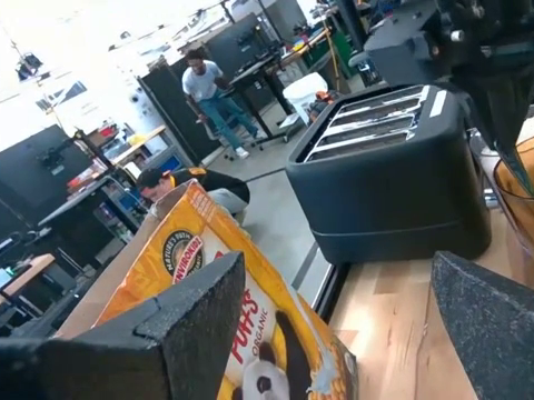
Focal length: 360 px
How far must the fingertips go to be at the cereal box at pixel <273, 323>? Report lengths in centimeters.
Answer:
21.2
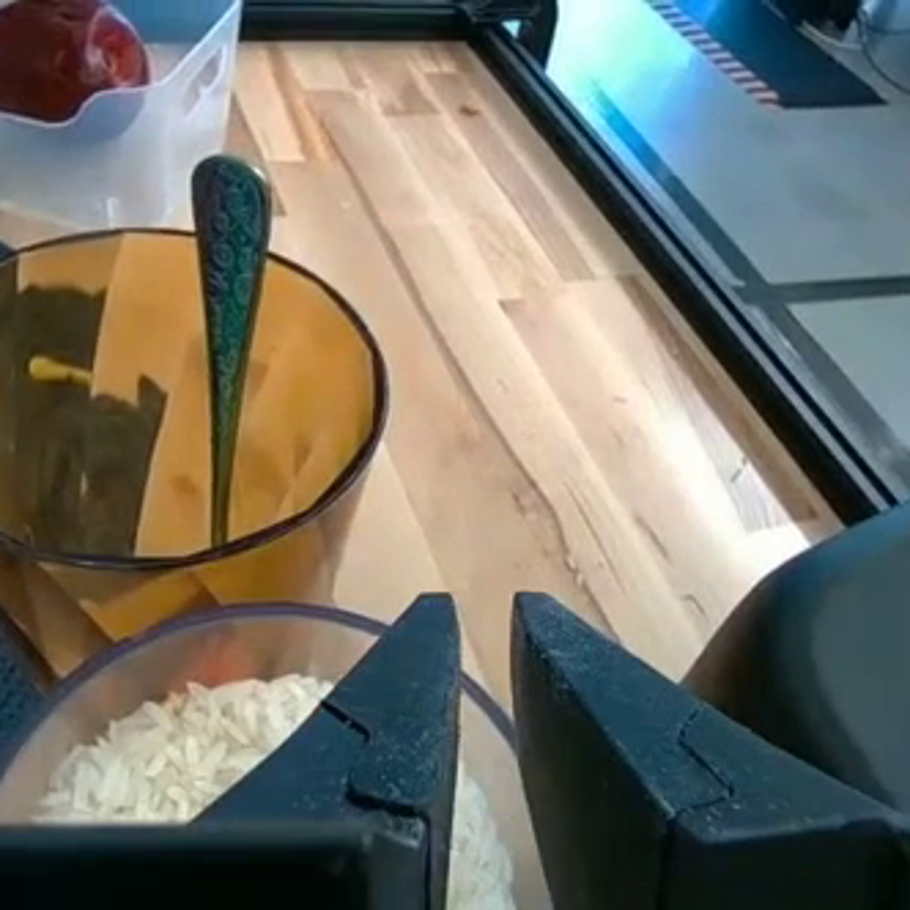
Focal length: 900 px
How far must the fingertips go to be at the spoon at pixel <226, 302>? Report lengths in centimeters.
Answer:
12.0
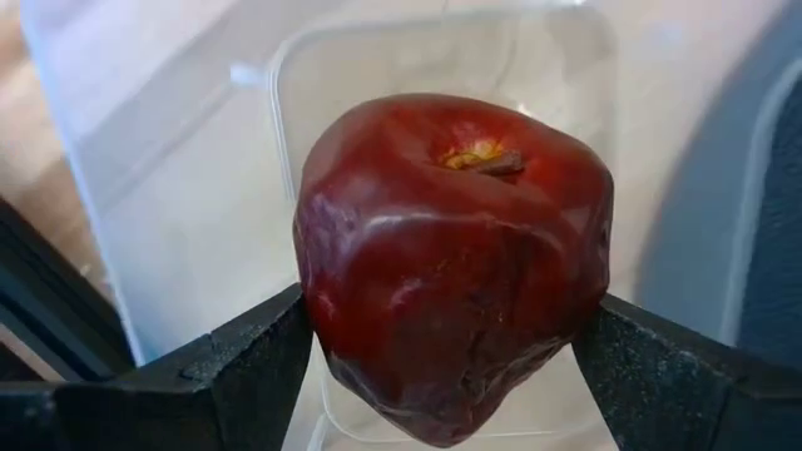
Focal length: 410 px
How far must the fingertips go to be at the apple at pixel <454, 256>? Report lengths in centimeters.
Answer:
3.9
